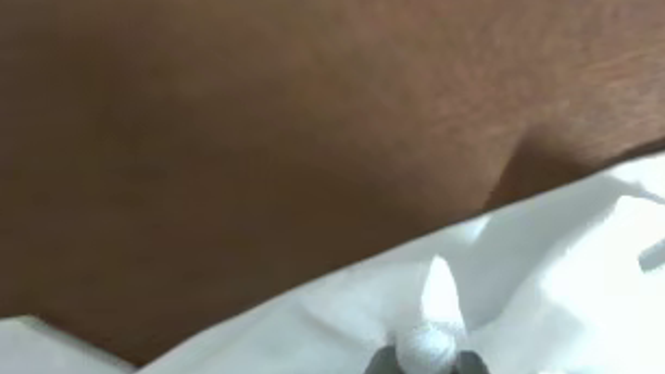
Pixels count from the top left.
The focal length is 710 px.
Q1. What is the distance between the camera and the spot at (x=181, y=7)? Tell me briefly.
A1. About 0.244 metres.

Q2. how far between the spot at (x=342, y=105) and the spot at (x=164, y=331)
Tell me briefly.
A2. Close to 0.100 metres.

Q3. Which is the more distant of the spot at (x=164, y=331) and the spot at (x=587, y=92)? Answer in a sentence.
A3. That's the spot at (x=164, y=331).

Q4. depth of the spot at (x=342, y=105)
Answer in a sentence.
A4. I'd estimate 0.237 metres.

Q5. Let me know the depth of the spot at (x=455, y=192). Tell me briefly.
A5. Estimated at 0.233 metres.

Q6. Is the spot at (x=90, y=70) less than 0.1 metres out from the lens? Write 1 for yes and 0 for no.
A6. 0

